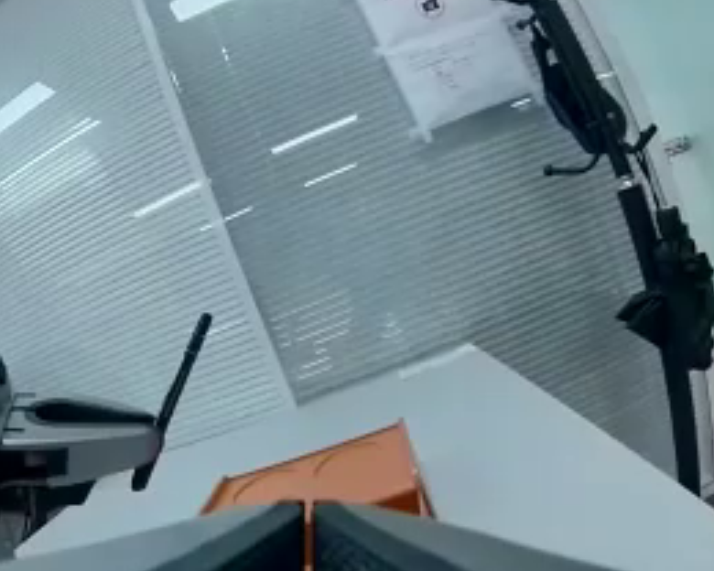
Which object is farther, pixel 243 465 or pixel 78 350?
pixel 78 350

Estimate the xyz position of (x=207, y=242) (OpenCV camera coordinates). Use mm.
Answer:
(-370, -107, 984)

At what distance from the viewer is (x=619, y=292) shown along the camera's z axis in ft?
3.30

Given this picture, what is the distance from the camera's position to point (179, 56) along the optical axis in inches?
38.17

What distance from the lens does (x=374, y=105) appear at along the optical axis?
38.52 inches

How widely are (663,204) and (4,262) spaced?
1.87m

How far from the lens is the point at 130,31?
95.9 cm

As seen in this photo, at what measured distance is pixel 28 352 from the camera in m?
1.00

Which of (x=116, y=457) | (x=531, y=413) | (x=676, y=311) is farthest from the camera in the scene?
(x=676, y=311)

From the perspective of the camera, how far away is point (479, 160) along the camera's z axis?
0.99 meters

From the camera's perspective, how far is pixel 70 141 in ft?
3.19

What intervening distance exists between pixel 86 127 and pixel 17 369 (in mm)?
755

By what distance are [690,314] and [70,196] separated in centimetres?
144.2

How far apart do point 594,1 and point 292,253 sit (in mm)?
1077

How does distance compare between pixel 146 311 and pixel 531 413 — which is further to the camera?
pixel 146 311

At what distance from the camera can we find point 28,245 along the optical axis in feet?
3.23

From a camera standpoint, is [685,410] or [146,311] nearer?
[685,410]

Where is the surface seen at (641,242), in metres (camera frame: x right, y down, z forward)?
(0.532, -0.079, 0.712)

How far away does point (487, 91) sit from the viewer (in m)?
0.97

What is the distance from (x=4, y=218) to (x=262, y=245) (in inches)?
32.52

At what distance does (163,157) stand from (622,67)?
1.23 metres

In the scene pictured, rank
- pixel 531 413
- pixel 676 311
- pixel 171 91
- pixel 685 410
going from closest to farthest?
pixel 531 413 → pixel 676 311 → pixel 685 410 → pixel 171 91

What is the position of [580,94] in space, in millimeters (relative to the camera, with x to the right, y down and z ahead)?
(424, -354, 707)
